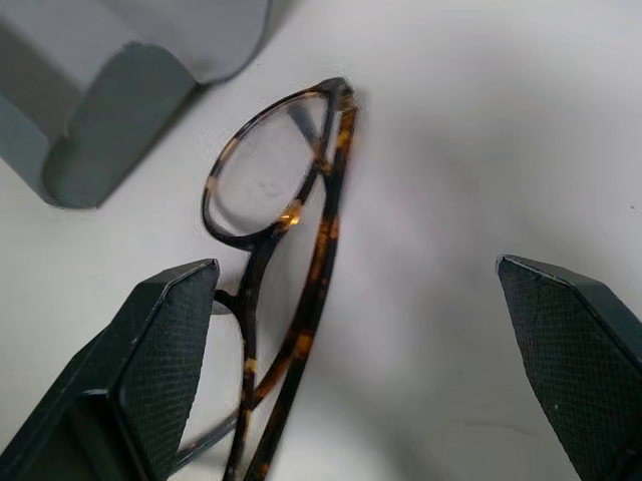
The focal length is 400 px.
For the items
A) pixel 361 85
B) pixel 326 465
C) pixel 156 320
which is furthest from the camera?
pixel 361 85

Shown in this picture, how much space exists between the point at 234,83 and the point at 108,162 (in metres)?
0.056

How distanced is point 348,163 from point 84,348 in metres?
0.101

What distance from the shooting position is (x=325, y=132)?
140 mm

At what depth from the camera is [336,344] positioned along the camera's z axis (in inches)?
4.77

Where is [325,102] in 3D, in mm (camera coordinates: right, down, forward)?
(4, -50, 144)

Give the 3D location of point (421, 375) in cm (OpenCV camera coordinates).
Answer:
(3.1, 3.9, 11.3)

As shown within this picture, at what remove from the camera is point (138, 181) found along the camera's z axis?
0.148m

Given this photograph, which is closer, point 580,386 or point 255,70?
point 580,386

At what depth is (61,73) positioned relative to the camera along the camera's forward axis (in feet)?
0.534

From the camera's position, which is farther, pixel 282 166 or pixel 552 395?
pixel 282 166

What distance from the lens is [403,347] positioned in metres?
0.117

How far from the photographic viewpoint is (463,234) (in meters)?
0.125

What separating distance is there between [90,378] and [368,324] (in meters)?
0.081

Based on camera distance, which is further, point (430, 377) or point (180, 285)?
point (430, 377)

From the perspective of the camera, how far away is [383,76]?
0.483ft

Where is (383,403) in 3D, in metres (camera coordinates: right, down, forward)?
(0.020, 0.047, 0.113)

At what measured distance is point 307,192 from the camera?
5.19 inches

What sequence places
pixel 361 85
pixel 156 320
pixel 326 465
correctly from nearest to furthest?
pixel 156 320 < pixel 326 465 < pixel 361 85

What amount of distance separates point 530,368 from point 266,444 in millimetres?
69

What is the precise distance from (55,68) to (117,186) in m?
0.064

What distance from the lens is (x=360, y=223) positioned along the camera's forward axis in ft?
0.434

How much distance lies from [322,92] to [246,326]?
8.7cm
